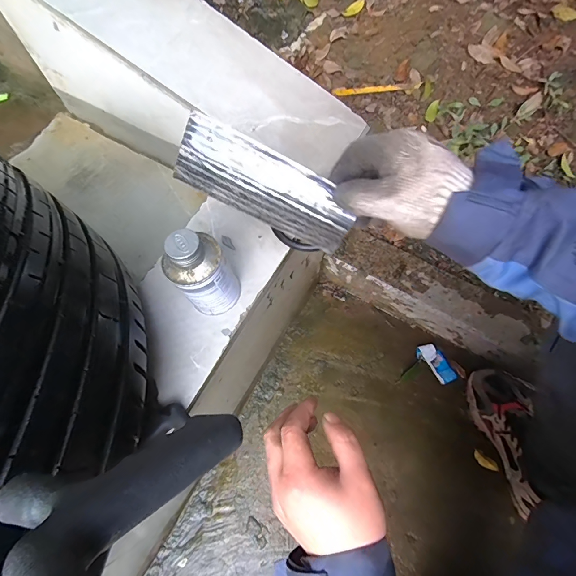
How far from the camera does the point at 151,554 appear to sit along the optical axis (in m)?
0.643

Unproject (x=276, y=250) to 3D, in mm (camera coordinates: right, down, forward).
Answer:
(-16, -49, 466)

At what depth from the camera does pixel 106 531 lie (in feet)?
0.425

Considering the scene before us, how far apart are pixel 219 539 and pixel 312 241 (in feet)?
1.987

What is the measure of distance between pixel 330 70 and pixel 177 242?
0.742 metres

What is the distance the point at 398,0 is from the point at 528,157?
52.6 cm

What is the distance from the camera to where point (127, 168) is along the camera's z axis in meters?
0.653

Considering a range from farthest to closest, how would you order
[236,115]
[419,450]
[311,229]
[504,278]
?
[419,450], [236,115], [311,229], [504,278]

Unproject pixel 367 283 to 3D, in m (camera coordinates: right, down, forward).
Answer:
(0.169, -0.010, 0.753)

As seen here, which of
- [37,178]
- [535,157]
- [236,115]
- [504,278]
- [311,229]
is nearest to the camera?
[504,278]

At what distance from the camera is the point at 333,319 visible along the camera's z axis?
0.814 m

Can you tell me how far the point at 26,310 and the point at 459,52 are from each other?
1.045m

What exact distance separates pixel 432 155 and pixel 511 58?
0.818 metres

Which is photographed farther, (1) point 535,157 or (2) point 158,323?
(1) point 535,157

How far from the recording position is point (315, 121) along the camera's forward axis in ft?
1.728

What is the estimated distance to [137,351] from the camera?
1.107 feet

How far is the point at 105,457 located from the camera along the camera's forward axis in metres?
0.266

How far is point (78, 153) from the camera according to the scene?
0.652m

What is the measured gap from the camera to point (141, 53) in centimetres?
47.3

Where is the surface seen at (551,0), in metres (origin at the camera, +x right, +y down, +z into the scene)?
(0.674, -0.736, 0.910)

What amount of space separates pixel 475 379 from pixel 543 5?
3.177 ft

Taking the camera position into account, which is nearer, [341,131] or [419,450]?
[341,131]

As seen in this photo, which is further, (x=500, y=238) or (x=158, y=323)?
(x=158, y=323)
